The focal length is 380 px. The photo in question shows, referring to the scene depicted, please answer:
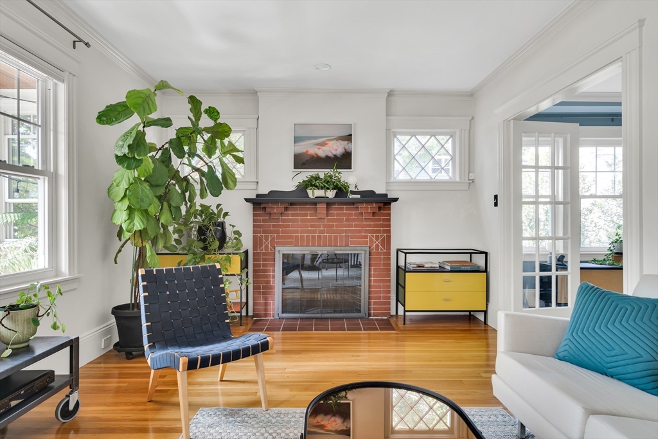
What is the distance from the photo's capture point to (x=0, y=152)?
2289 mm

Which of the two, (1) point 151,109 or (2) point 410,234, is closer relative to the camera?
(1) point 151,109

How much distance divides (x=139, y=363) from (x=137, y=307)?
46 cm

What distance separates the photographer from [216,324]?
2488mm

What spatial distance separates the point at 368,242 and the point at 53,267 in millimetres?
2910

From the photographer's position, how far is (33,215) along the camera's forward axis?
2.57 metres

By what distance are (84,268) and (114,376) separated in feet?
2.85

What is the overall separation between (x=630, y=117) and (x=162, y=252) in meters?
4.18

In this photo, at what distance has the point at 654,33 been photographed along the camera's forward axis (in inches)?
79.4

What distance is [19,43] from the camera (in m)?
2.31

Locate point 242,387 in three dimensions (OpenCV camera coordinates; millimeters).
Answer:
(-571, 1109, 2518)

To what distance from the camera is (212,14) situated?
2756 millimetres

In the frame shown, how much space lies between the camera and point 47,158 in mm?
2660

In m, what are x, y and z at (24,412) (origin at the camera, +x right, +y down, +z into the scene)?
(-1.41, 0.89, 1.76)

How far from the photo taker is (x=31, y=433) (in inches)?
77.2

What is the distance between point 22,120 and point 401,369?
309 cm

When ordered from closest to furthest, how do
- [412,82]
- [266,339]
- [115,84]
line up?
[266,339]
[115,84]
[412,82]

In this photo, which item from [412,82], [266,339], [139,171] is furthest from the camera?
[412,82]

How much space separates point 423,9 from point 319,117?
1852 mm

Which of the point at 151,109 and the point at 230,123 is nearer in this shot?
the point at 151,109

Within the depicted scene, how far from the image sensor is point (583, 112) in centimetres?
454

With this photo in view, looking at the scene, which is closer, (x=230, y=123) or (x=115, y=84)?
(x=115, y=84)

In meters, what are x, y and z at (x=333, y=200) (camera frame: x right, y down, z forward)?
(0.05, -0.20, 4.13)
